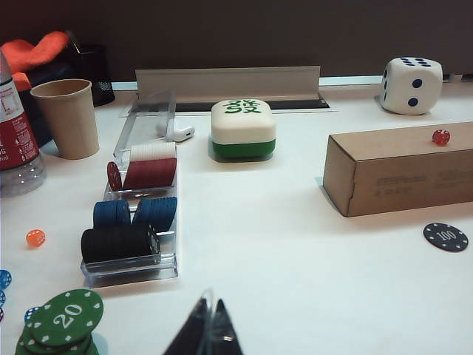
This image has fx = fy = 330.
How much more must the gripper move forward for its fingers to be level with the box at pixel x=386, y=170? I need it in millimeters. About 231 mm
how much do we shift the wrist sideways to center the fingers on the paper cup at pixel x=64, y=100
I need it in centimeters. Left 21.5 cm
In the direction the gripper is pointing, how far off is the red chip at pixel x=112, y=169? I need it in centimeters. About 26.7 cm
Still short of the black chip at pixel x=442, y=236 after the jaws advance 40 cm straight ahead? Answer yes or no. No
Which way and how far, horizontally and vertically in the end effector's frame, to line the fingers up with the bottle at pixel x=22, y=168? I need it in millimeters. Left 244 mm / down 97 mm
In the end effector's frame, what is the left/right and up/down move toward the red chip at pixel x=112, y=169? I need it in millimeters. Left 139 mm / down 94 mm
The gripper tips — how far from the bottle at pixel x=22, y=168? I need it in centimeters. About 38.0 cm
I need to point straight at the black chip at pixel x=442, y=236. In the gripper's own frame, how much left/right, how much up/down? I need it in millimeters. Right 200 mm / down 127 mm
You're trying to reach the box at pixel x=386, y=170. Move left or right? Right
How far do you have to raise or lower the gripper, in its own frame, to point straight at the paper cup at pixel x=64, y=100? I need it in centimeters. Down 3.8 cm
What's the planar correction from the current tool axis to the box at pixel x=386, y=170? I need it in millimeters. Right 149 mm / down 75 mm
